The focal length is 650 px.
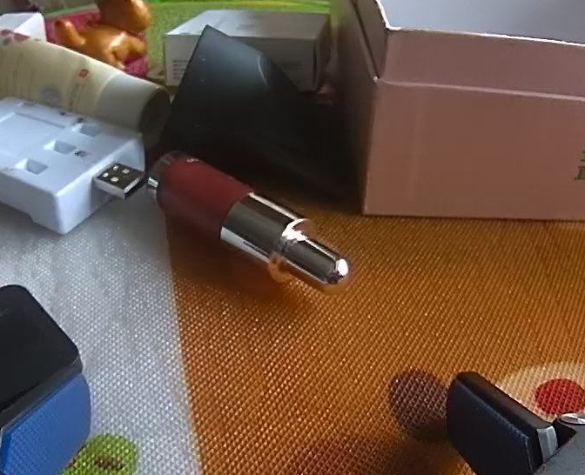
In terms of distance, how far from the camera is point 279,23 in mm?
293

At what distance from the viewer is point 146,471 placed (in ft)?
0.474

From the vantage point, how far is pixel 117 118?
0.241 m

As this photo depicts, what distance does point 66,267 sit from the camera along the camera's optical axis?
0.200m

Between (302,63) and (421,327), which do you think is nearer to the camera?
(421,327)

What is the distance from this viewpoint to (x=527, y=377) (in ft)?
0.564

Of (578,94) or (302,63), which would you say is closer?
(578,94)

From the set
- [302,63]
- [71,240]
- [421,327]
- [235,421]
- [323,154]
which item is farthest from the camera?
[302,63]

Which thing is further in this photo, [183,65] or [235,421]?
[183,65]

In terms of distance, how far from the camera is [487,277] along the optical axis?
0.205m

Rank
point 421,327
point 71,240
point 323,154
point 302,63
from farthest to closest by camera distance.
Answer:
point 302,63 → point 323,154 → point 71,240 → point 421,327

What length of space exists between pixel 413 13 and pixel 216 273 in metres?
0.243

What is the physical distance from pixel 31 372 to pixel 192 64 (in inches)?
4.58

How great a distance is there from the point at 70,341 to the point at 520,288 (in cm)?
13.8

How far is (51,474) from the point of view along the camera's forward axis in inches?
4.54

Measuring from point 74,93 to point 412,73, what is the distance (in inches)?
5.27

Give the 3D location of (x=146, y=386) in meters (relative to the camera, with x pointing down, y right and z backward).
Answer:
(0.039, -0.038, -0.165)

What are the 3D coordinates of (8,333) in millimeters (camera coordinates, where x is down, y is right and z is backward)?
(27, -77, -165)

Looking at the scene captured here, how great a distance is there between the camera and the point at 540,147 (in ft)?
0.691

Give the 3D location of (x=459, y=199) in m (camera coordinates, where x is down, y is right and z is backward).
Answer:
(-0.013, 0.059, -0.224)

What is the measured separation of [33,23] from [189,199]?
6.61 inches

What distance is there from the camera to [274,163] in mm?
232

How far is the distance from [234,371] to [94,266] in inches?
2.49
